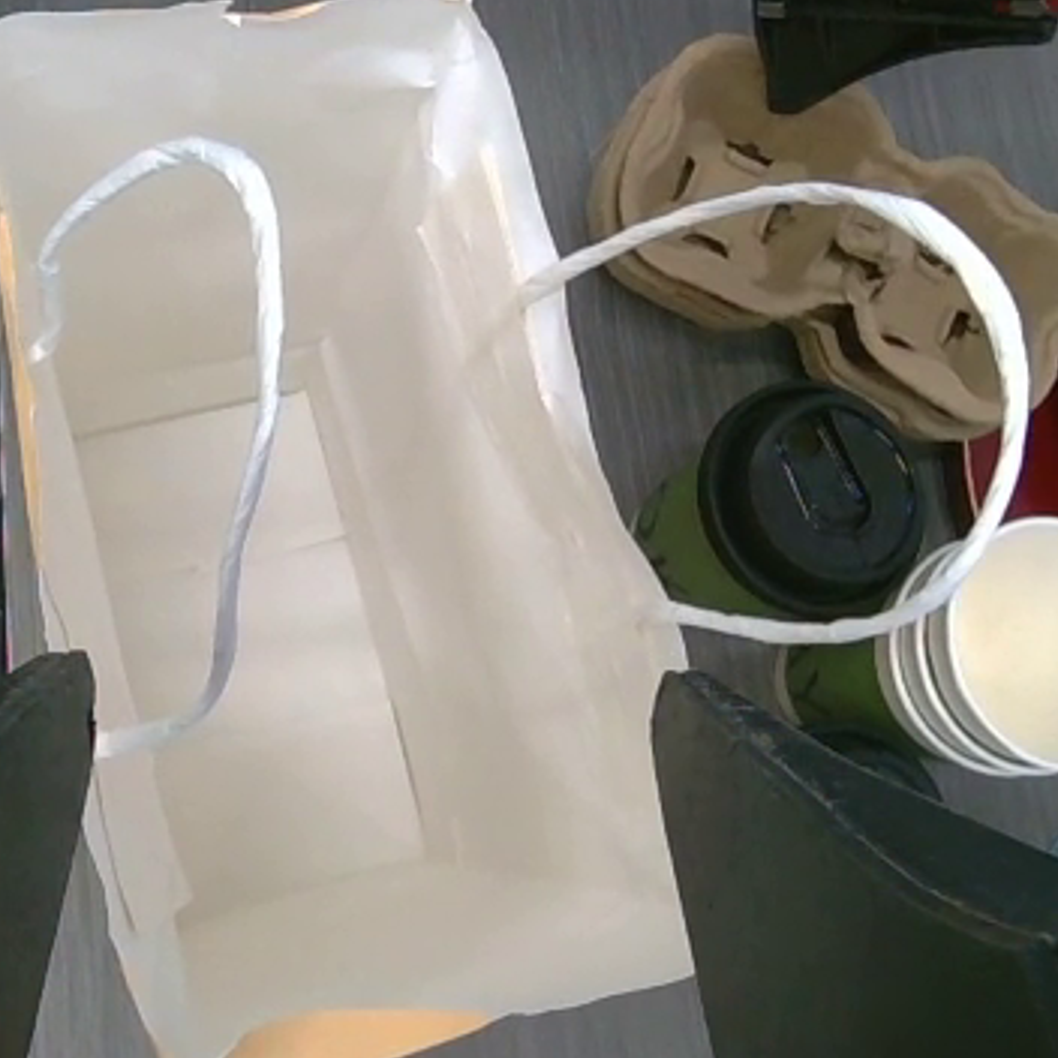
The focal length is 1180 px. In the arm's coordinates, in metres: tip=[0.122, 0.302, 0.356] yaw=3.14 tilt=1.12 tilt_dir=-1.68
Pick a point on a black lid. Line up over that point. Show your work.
Black lid: at (810, 491)
Going straight down, the gripper lands at: (202, 787)
Offset right in the image ≈ 0.205 m
Offset up in the image ≈ 0.103 m
Image right, in the arm's axes = (cos(yaw), sin(yaw)) = (cos(3.14), sin(3.14)) = (-1.000, 0.002)
Image up, in the arm's axes = (-sin(yaw), cos(yaw)) = (-0.002, -1.000)
Move = offset right · image right + offset up · image up = 0.205 · (-1.000, 0.002) + 0.103 · (-0.002, -1.000) = (-0.205, -0.103) m
Goal = tip + move = (0.122, 0.302) + (-0.205, -0.103) = (-0.083, 0.199) m
Distance to move = √((-0.205)² + (-0.103)²) = 0.229 m
Already lined up (within 0.02 m)? 0.229 ≥ 0.02, so no
